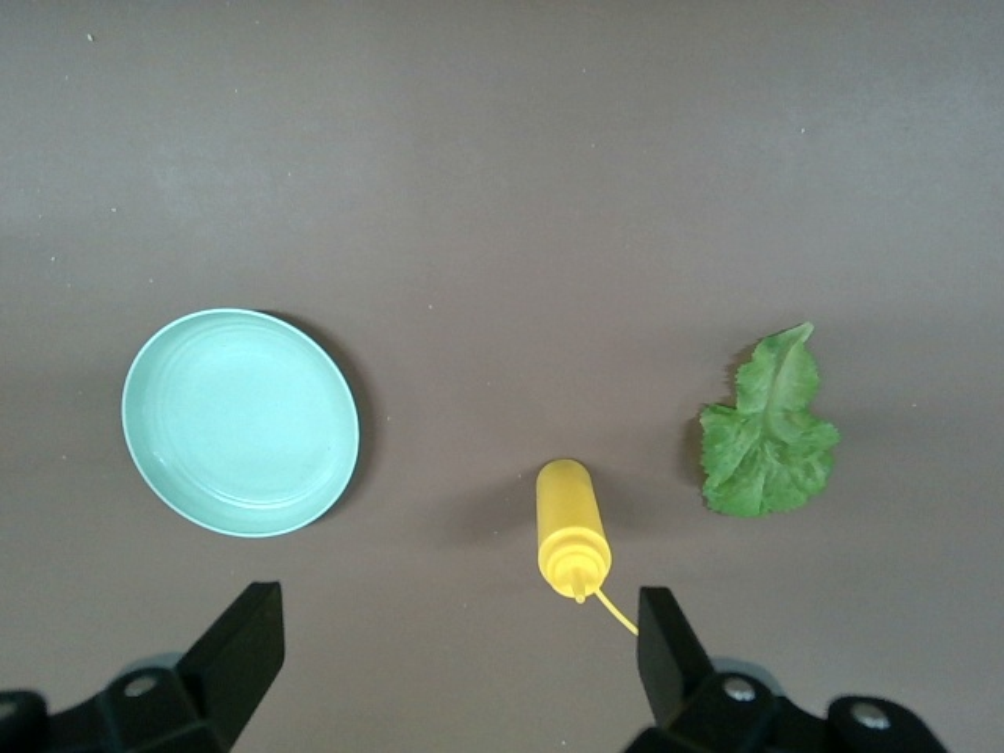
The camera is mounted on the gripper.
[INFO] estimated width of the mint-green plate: 20 cm
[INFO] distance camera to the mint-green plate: 52 cm
